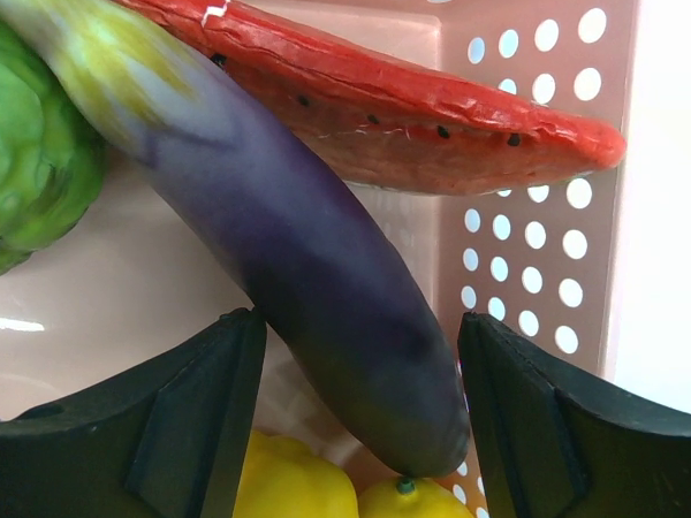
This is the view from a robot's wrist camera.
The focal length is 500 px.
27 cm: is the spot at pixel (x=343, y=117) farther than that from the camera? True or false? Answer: false
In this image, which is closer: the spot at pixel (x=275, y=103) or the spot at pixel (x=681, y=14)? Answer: the spot at pixel (x=275, y=103)
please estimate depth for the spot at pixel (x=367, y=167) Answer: 15.0 cm
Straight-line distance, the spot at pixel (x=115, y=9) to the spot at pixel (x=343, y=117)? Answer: 5.5 cm
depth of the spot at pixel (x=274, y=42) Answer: 11.1 cm
